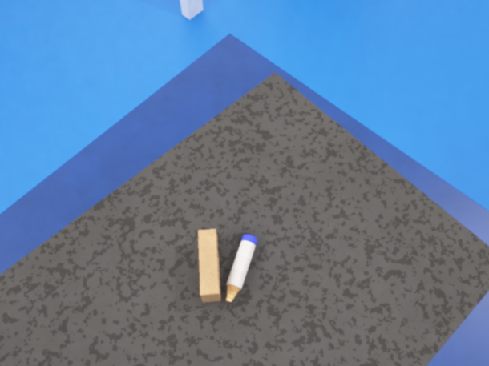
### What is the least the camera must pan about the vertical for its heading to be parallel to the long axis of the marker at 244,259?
19 degrees

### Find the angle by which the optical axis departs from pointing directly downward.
28 degrees

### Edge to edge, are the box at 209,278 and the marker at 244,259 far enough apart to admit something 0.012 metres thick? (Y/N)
N

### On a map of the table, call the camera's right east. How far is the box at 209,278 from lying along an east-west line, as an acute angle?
86 degrees

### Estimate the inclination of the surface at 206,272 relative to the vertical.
90 degrees

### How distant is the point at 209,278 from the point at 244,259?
0.051 metres

